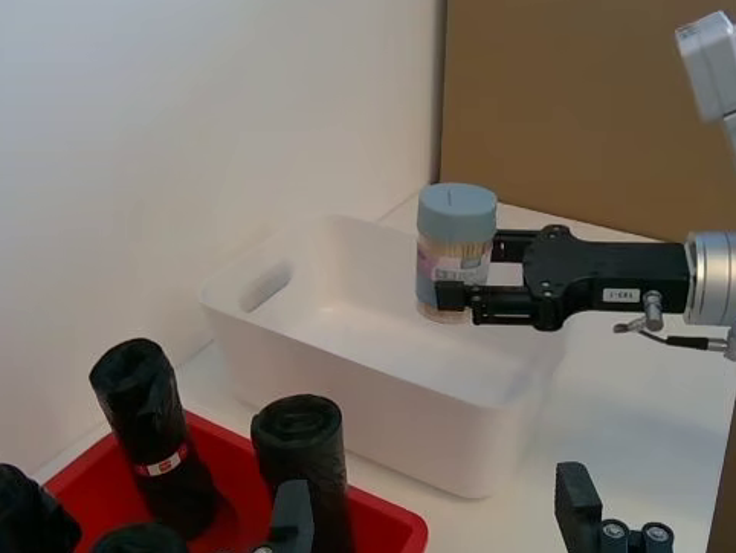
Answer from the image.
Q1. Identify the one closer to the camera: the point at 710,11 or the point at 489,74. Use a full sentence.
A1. Of the point at 710,11 and the point at 489,74, the lower depth value goes to the point at 710,11.

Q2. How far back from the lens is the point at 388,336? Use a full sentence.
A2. In this image, the depth of the point at 388,336 is roughly 64.2 centimetres.

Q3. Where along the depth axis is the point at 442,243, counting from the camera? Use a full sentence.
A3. The estimated depth of the point at 442,243 from the camera is 36.8 centimetres.

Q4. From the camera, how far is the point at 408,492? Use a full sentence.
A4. Seen from the camera, the point at 408,492 lies at a depth of 47.0 centimetres.

